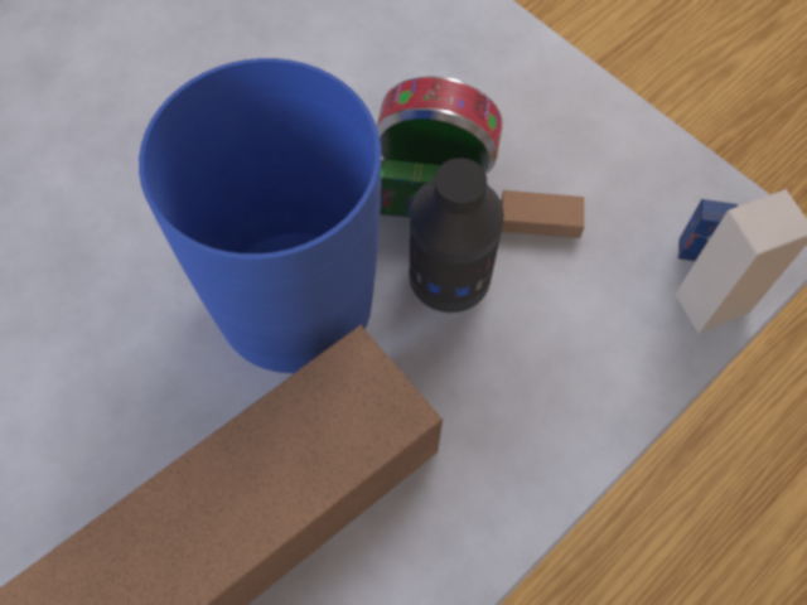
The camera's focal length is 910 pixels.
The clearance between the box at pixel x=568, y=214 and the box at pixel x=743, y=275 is 75mm.
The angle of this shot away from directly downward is 26 deg.
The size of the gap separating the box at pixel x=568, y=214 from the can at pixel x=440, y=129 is 16mm.
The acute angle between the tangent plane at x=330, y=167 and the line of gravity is 3 deg.
